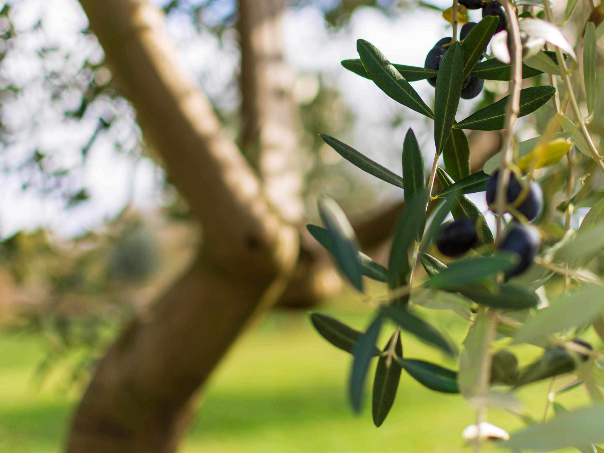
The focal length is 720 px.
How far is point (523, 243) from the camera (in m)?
0.287
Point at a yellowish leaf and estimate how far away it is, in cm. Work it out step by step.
Location: (544, 155)
Endpoints: (518, 166), (569, 143)
Size in the image = √((569 − 518)² + (166 − 143)²) = 56 px
Real size ≈ 2.4 cm
Depth = focal length × real size / size in the image = 720 × 2.4 / 56 = 30.9 cm
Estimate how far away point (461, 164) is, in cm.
43.5
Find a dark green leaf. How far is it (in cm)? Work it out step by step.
Location: (447, 94)
Endpoints: (439, 153), (455, 41)
Size in the image = √((455 − 439)² + (153 − 41)²) = 113 px
Real size ≈ 5.9 cm
Depth = focal length × real size / size in the image = 720 × 5.9 / 113 = 37.6 cm
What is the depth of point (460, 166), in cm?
43.6
